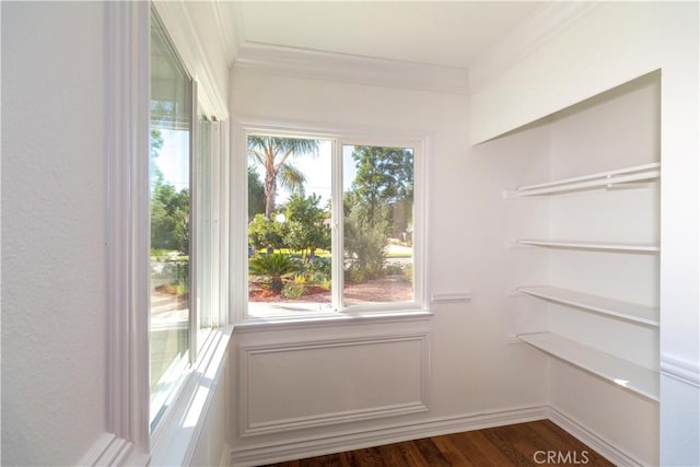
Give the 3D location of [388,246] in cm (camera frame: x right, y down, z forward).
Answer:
(28, 10, 226)

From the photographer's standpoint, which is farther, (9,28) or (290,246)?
(290,246)

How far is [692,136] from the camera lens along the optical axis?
108cm

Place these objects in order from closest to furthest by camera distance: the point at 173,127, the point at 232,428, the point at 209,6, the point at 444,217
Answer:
the point at 173,127 → the point at 209,6 → the point at 232,428 → the point at 444,217

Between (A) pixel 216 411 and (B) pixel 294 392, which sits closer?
(A) pixel 216 411

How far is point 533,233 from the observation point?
2408 millimetres

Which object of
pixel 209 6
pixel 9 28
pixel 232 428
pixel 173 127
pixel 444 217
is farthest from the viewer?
pixel 444 217

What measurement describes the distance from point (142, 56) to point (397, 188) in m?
1.81

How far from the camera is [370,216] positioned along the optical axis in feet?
7.30

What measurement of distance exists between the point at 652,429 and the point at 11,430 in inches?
108

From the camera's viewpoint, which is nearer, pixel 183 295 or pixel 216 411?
pixel 183 295

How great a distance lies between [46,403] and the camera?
0.41 m

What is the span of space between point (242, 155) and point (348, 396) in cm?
172

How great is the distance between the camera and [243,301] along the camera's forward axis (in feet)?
6.51

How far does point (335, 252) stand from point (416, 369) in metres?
1.01

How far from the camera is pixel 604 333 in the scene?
2059 millimetres

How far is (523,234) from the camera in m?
2.39

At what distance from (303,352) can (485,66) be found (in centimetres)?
224

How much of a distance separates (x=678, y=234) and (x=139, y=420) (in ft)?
5.71

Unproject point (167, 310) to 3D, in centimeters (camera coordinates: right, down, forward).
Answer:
(-60, 25, 102)

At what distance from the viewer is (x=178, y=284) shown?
43.8 inches

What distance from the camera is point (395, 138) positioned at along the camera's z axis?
2221 millimetres

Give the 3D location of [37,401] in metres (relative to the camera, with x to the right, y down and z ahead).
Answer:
(-0.40, 0.21, 0.39)
